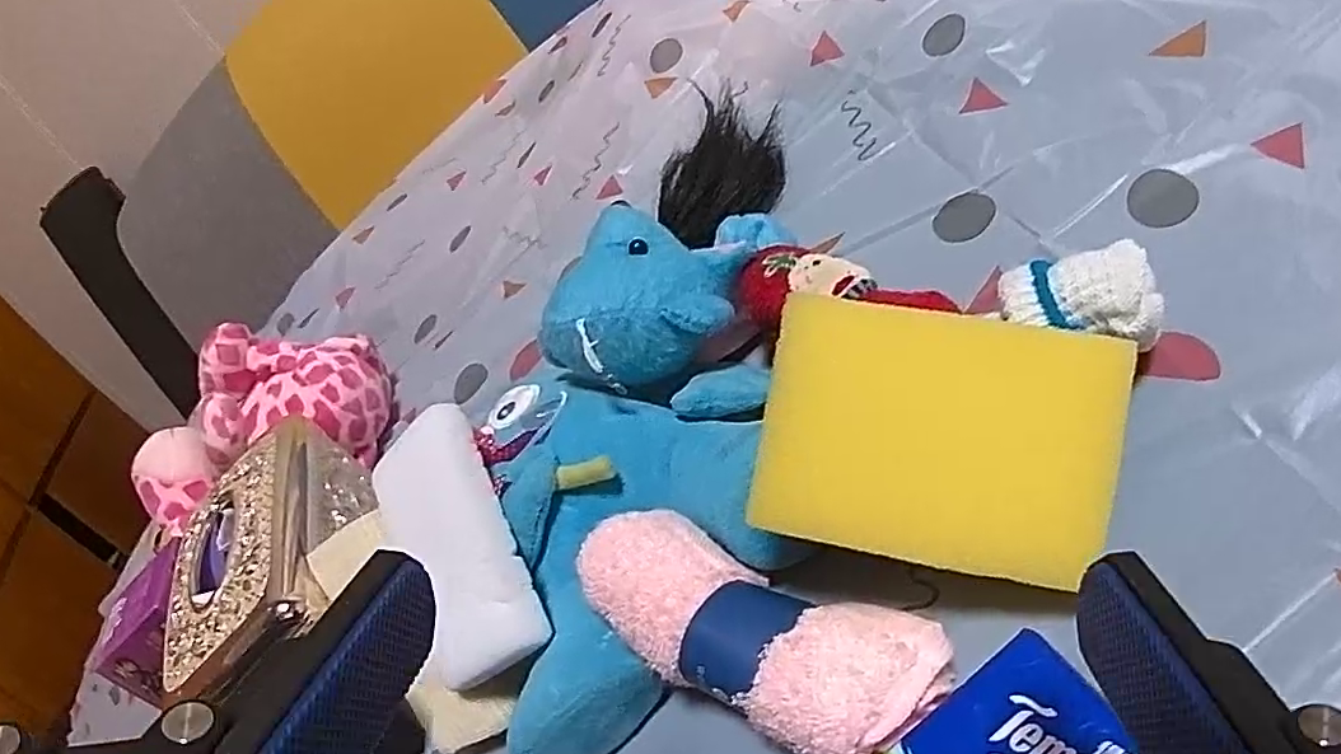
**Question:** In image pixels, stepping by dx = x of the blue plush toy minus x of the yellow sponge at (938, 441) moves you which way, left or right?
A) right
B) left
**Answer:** B

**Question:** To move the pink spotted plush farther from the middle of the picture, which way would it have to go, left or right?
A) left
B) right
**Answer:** A

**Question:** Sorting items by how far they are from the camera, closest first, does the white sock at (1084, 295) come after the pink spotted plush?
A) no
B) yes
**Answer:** A

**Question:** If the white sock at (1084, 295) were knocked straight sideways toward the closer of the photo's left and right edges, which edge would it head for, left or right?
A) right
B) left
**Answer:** A

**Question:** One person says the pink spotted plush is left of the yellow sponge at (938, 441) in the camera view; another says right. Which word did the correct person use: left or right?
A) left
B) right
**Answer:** A

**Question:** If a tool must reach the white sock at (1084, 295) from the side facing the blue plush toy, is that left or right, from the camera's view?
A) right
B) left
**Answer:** B

